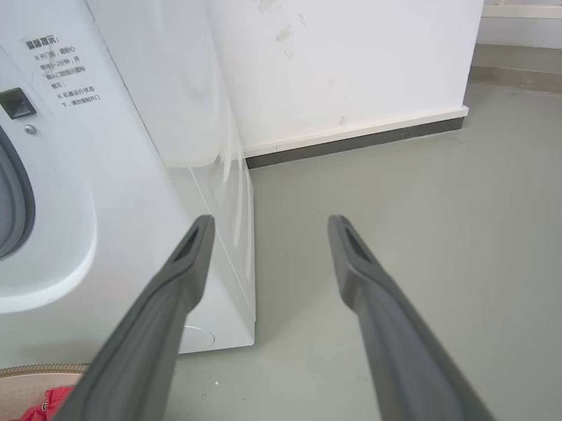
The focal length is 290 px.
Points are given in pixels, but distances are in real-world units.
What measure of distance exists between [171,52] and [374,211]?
1.917 ft

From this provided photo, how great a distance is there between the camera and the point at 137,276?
1.143ft

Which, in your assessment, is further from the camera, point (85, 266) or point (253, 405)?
point (253, 405)

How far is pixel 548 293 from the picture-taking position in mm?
527

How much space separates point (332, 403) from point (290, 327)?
0.145m

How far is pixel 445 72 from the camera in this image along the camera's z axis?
2.676ft

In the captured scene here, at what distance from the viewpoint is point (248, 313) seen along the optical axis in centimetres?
50.8

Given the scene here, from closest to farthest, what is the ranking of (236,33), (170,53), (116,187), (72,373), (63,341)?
(116,187) < (170,53) < (72,373) < (63,341) < (236,33)

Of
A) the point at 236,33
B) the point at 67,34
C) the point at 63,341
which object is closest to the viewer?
the point at 67,34

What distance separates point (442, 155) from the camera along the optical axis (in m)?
0.863

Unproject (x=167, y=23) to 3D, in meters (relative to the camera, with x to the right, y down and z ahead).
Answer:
(-0.136, -0.226, 0.334)

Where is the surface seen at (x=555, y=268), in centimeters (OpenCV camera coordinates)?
(52.5, 11.1, 56.0)

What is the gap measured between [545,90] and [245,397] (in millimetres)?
1385

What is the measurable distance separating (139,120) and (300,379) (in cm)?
46.8

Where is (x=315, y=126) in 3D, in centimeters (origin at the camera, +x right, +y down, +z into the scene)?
(10.6, -26.5, 90.2)

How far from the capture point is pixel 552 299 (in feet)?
1.701

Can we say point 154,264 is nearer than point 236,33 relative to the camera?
Yes

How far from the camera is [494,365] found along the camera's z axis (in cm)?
46.0

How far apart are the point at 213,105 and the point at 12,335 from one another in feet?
1.655

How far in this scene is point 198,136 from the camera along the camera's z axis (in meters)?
0.383

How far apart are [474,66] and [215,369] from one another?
4.577ft

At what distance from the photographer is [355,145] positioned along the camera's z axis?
94.9cm

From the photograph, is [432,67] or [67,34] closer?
[67,34]
